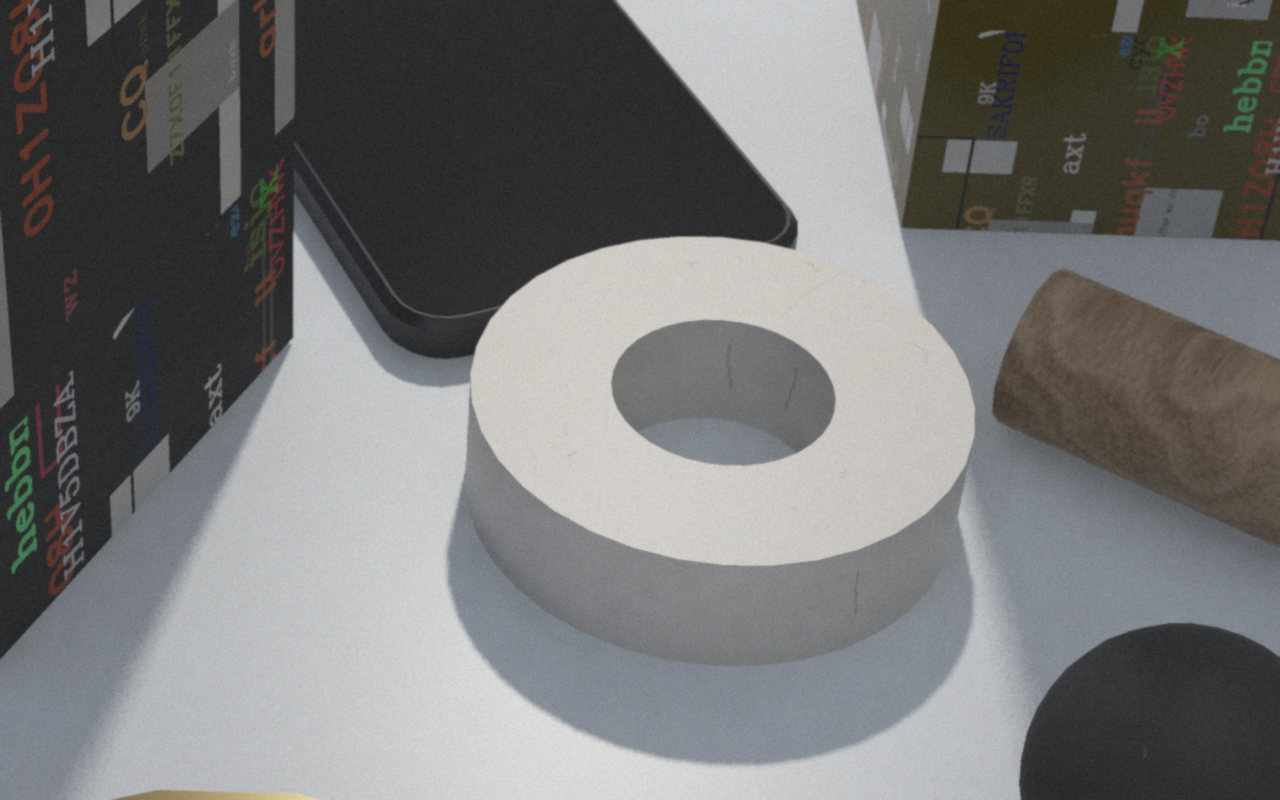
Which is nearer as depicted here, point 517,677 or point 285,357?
point 517,677

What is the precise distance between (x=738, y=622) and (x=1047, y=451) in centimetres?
6.9

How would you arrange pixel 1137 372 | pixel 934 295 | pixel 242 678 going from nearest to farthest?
1. pixel 242 678
2. pixel 1137 372
3. pixel 934 295

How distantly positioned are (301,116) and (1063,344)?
133 mm

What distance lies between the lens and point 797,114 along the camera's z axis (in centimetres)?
50.6

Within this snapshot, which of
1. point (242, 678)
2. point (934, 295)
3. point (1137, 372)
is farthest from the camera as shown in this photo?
point (934, 295)

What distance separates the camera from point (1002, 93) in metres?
0.47

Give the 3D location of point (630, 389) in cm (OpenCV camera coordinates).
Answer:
(-0.1, -0.2, 43.1)

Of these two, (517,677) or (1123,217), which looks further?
(1123,217)

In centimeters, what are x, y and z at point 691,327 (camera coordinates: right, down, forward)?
(0.8, -1.1, 43.1)

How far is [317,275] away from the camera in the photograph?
46.1 centimetres

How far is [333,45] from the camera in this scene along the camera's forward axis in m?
0.50

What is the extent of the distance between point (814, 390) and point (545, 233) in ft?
0.19

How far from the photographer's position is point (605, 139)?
481mm

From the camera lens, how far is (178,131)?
38.9 cm

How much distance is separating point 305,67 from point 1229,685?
207 millimetres

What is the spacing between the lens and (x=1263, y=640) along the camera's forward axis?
41.6cm

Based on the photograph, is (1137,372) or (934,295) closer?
(1137,372)

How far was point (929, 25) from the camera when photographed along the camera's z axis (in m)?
0.46

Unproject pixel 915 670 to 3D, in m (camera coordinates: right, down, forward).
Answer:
(0.038, 0.037, 0.406)

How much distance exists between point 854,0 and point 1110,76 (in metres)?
0.08

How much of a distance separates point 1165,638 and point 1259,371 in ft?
0.24

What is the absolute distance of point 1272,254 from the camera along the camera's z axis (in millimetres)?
486
